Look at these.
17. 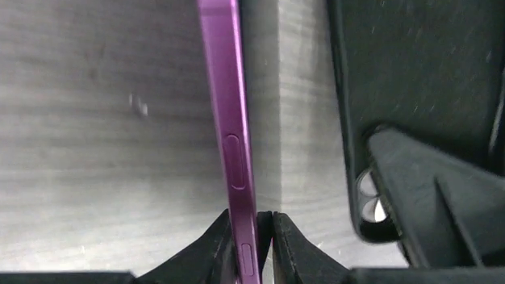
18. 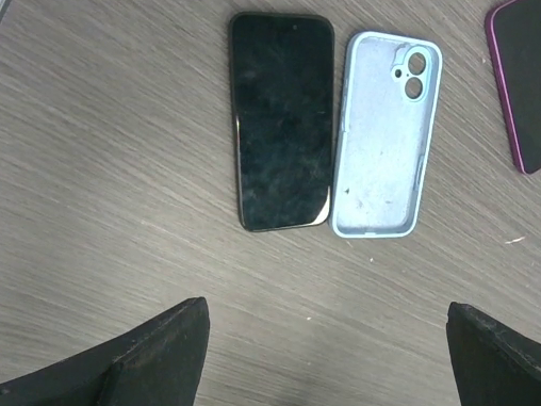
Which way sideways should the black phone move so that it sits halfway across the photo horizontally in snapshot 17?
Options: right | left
left
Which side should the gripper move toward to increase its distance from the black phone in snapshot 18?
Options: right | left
left
